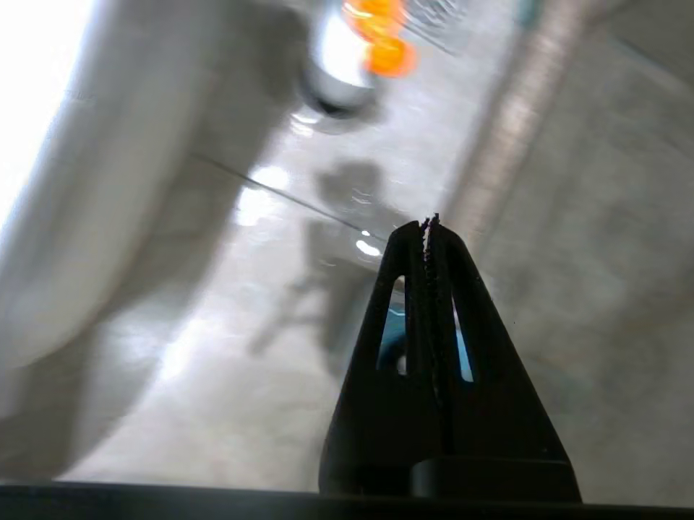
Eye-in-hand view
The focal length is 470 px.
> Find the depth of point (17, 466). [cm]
About 57.5 centimetres.
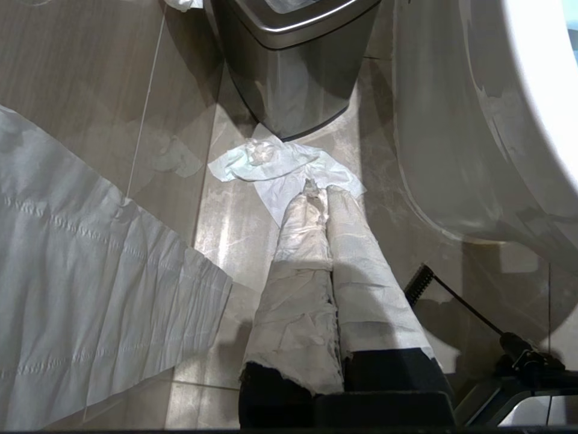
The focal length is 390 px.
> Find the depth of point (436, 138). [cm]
About 58.1 centimetres.
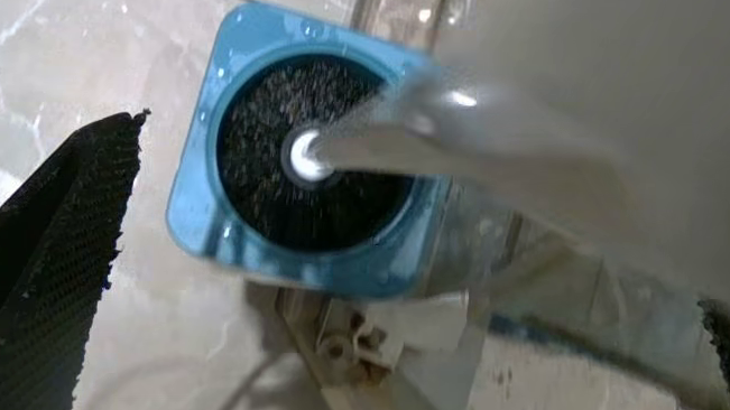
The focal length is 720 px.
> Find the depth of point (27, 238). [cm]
About 9.1 centimetres.
